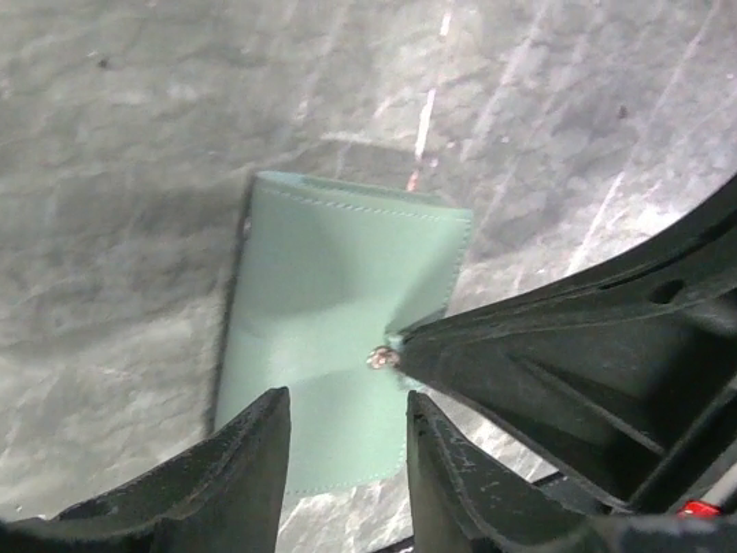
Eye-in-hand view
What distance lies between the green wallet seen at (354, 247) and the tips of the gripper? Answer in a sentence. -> From the end effector fingertips to the green wallet seen at (354, 247) it is 50 millimeters.
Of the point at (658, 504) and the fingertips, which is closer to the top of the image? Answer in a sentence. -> The fingertips are closer to the top edge than the point at (658, 504).
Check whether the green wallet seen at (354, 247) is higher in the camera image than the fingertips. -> Yes.
